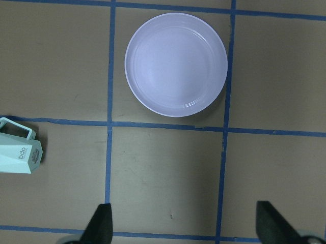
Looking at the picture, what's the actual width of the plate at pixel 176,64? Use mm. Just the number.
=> 201
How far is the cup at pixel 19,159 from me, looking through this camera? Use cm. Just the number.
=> 43.2
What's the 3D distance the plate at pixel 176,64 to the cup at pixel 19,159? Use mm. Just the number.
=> 347
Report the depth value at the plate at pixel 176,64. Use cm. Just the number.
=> 48.0
